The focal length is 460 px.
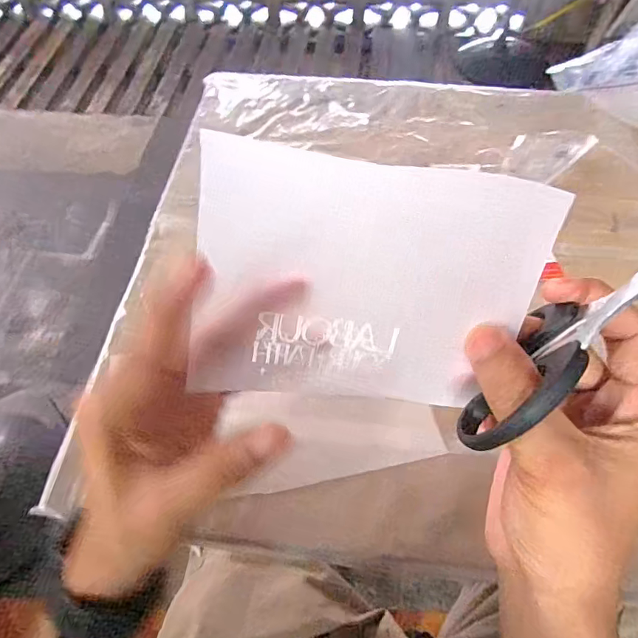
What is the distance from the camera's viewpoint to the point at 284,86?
1.964 feet

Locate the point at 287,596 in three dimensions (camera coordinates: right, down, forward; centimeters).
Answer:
(-3.3, 29.3, 48.5)

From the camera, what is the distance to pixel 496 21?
2158 mm

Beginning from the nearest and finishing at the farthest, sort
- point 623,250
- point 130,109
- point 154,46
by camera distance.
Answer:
point 623,250, point 130,109, point 154,46

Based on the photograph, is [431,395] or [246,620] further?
[246,620]

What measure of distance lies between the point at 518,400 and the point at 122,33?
2836mm

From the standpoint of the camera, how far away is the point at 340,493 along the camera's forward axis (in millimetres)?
328

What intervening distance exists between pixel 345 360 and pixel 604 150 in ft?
1.62

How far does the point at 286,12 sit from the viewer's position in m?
2.26

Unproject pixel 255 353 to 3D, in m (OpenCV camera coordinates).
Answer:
(-0.028, 0.015, 0.200)

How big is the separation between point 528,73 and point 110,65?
77.80 inches

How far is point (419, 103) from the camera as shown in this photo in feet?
1.89

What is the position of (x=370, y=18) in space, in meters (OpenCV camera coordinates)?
(0.254, -1.487, 2.271)

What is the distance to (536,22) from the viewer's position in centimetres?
202.5

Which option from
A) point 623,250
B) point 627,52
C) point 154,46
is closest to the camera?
point 623,250

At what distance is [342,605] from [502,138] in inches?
21.46

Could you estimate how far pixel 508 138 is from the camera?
533 mm

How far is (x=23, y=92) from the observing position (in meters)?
2.04

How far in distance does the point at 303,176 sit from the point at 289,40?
2.53 m

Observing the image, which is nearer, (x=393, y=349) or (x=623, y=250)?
(x=393, y=349)

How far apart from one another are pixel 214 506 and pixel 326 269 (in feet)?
0.69

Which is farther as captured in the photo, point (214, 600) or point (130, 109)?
point (130, 109)

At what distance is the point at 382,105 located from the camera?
1.868 ft
